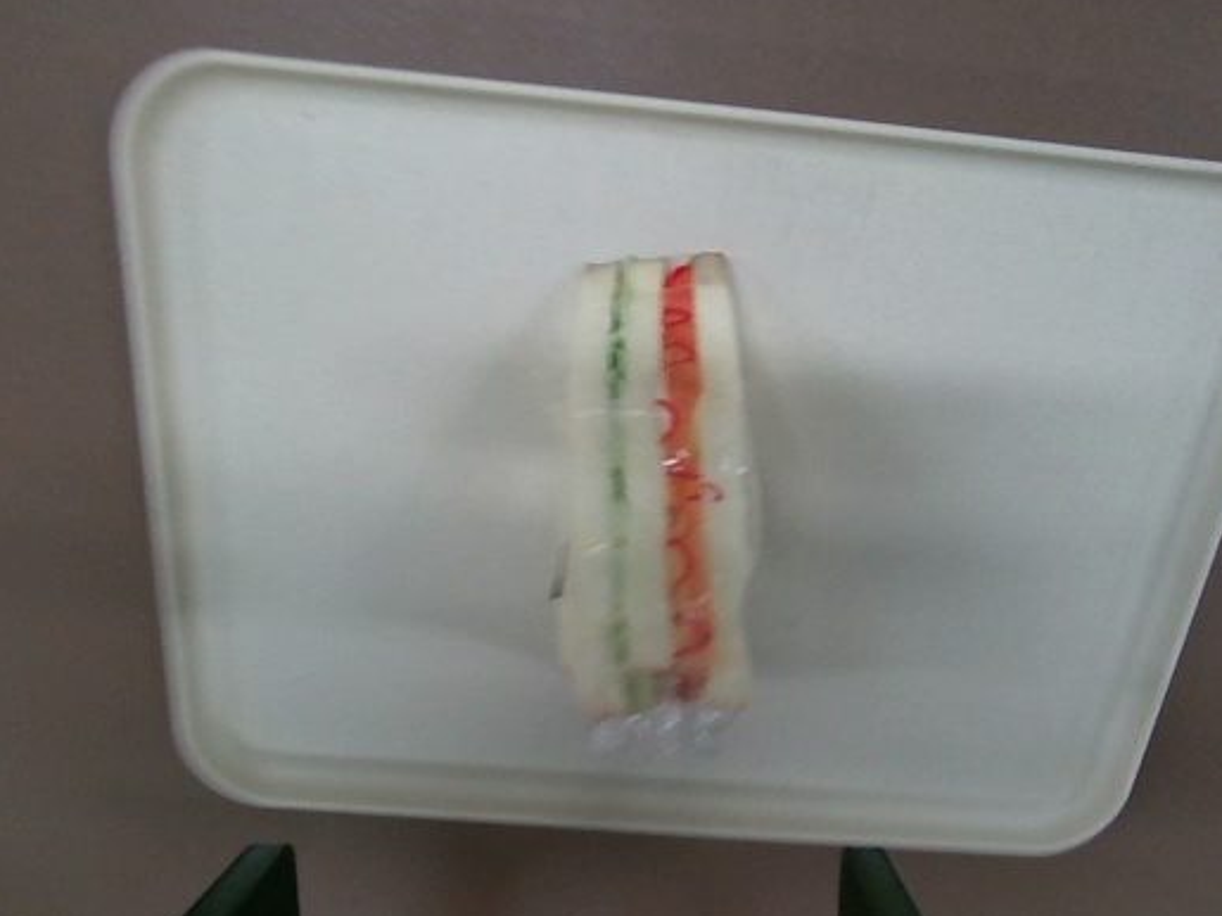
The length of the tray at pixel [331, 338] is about 38.9 cm.
